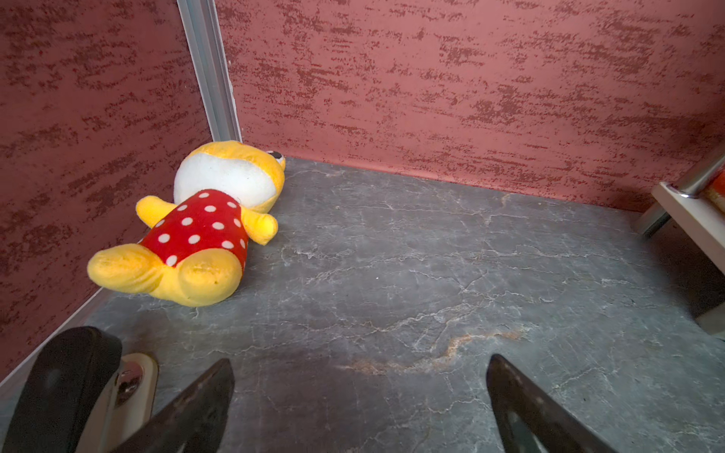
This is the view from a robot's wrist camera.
Where along the depth axis is point (x=337, y=306), counting from the camera, in inches? Return JSON.
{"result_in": 9.5}
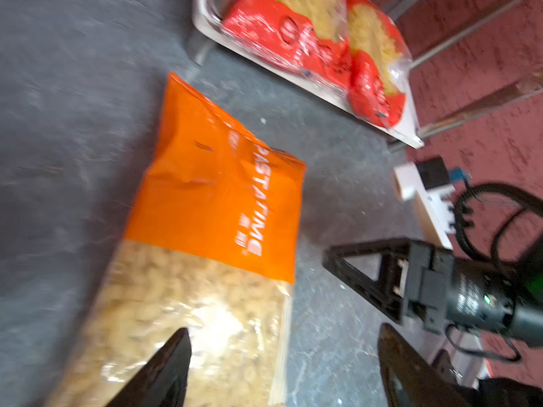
Where along the depth axis is point (x=148, y=242), counting from the camera, in inches? Return JSON.
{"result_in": 7.3}
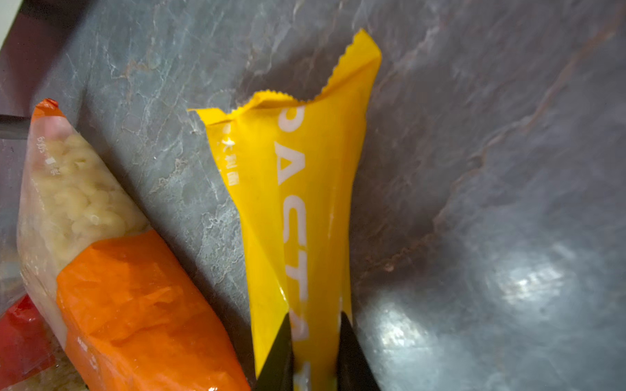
Where along the depth axis is point (x=352, y=345), counting from the camera, in inches? Return JSON.
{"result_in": 3.0}
